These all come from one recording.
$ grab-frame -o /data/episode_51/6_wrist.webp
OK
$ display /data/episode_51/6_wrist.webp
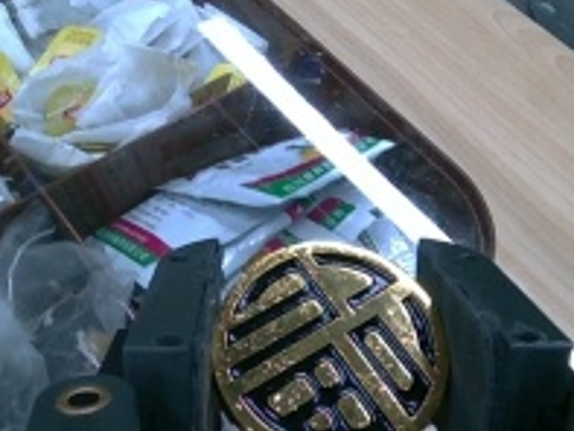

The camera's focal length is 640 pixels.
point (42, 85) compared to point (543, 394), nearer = point (543, 394)
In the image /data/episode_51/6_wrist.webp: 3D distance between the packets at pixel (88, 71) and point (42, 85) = 2.0 cm
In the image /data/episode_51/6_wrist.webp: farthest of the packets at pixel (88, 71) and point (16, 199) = the packets at pixel (88, 71)
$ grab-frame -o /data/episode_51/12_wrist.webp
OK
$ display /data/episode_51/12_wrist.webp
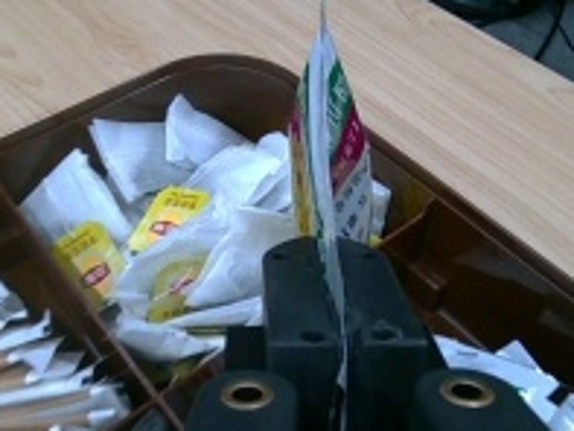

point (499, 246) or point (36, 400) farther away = point (499, 246)
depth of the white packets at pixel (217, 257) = 22.9 cm
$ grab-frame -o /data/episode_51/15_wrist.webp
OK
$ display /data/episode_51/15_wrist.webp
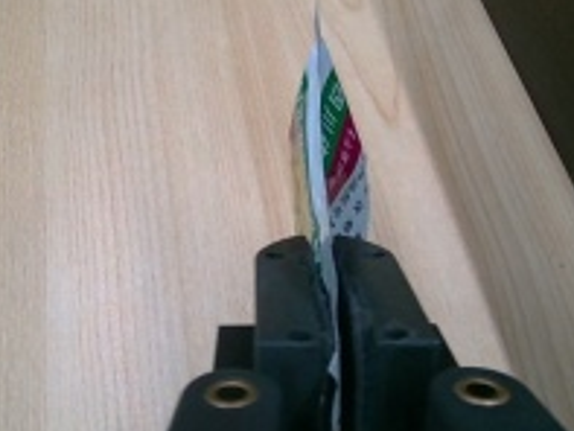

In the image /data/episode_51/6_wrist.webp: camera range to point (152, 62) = 26.8 cm
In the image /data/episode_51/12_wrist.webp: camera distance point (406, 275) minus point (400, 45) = -14.2 cm
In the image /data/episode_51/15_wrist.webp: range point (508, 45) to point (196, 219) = 10.9 cm
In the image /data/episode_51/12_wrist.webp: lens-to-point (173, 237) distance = 22.4 cm
